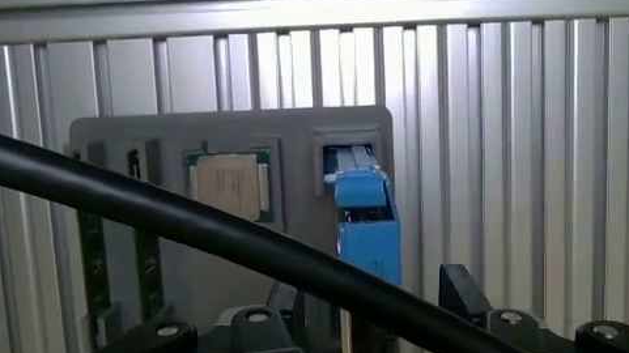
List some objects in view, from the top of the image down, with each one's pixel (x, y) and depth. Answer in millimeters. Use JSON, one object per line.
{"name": "blue plastic connector", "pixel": [369, 225], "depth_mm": 171}
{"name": "green RAM stick", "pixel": [90, 226], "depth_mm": 321}
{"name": "green RAM stick", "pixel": [147, 245], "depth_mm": 320}
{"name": "gray plastic board", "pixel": [199, 286], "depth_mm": 338}

